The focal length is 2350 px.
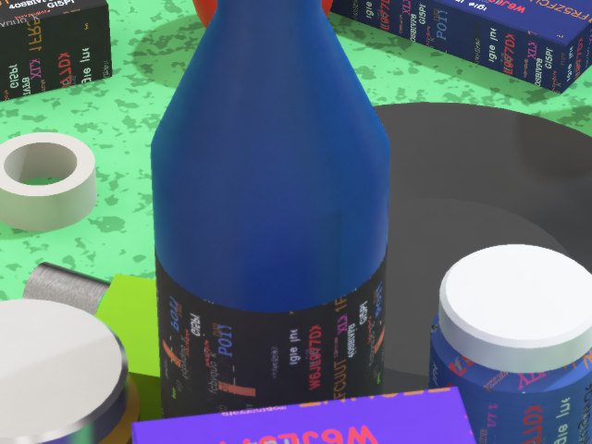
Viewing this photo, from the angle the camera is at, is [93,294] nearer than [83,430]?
No

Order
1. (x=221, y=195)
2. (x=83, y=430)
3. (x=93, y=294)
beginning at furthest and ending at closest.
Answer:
(x=93, y=294)
(x=83, y=430)
(x=221, y=195)

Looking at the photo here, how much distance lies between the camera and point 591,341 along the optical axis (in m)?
0.797

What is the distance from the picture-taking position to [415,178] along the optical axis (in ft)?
3.377

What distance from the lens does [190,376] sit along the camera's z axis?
0.765 metres

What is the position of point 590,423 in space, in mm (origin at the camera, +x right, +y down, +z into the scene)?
(103, 70, 820)

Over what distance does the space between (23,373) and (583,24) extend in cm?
40.3

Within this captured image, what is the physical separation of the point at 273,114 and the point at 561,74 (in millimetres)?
406

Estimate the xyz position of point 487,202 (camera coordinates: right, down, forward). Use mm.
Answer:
(84, -9, 1021)

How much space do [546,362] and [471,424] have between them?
0.125ft

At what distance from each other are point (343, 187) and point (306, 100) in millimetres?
31

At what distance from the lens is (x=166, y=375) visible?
0.782 metres

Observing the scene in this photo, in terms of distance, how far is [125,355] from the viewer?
79.8cm

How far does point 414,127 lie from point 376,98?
56 millimetres

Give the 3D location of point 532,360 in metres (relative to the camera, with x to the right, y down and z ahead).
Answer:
(0.079, 0.046, 0.785)

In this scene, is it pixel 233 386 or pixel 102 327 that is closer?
pixel 233 386

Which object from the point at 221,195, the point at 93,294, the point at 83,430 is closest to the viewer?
the point at 221,195

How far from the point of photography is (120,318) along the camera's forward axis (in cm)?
88.2

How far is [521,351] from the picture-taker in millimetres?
783

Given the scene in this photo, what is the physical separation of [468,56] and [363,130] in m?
0.398

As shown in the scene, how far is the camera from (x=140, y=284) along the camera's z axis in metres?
0.898

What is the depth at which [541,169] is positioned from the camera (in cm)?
102.4
